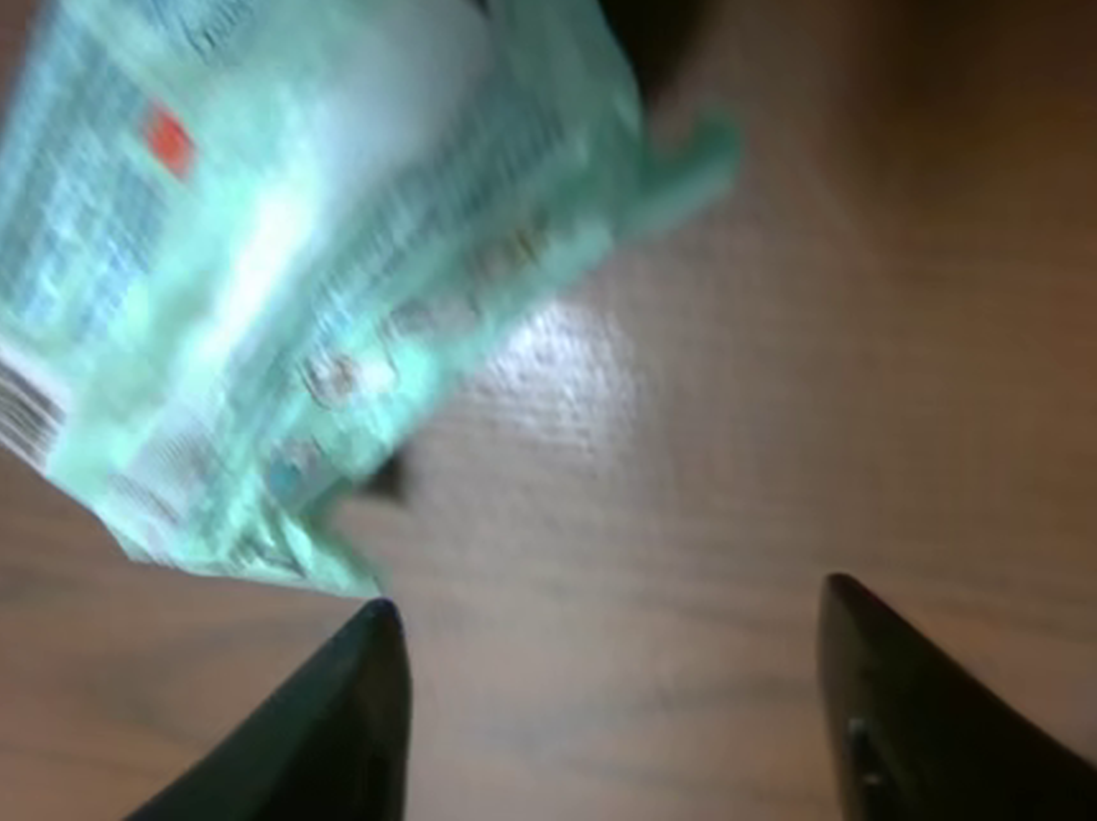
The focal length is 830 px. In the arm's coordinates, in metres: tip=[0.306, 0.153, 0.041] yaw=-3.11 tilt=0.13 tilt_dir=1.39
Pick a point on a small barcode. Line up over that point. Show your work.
Small barcode: at (11, 409)
Spot straight below the gripper: (600, 392)
Error right in the image ≈ -0.082 m
Error up in the image ≈ 0.014 m (measured parallel to the ground, though from here the point appears below the landing spot)
Image right, in the arm's axes = (cos(yaw), sin(yaw)) = (cos(-3.11), sin(-3.11)) = (-1.000, -0.032)
Image up, in the arm's axes = (-sin(yaw), cos(yaw)) = (0.032, -1.000)
Move = error right × image right + error up × image up = -0.082 × (-1.000, -0.032) + 0.014 × (0.032, -1.000) = (0.082, -0.011) m
New position = tip + move = (0.306, 0.153) + (0.082, -0.011) = (0.388, 0.142) m
Length of the move = √(0.082² + (-0.011)²) = 0.083 m
Lined up before the move (within 0.02 m)? 0.083 ≥ 0.02, so no
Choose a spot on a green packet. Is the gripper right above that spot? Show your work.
Green packet: at (322, 156)
Spot straight below the gripper: (600, 392)
Error right in the image ≈ -0.028 m
Error up in the image ≈ 0.053 m
Image right, in the arm's axes = (cos(yaw), sin(yaw)) = (cos(-3.11), sin(-3.11)) = (-1.000, -0.032)
Image up, in the arm's axes = (-sin(yaw), cos(yaw)) = (0.032, -1.000)
Move = error right × image right + error up × image up = -0.028 × (-1.000, -0.032) + 0.053 × (0.032, -1.000) = (0.030, -0.052) m
New position = tip + move = (0.306, 0.153) + (0.030, -0.052) = (0.336, 0.101) m
Length of the move = √(0.030² + (-0.052)²) = 0.060 m
Lined up (within 0.02 m)? 0.060 ≥ 0.02, so no
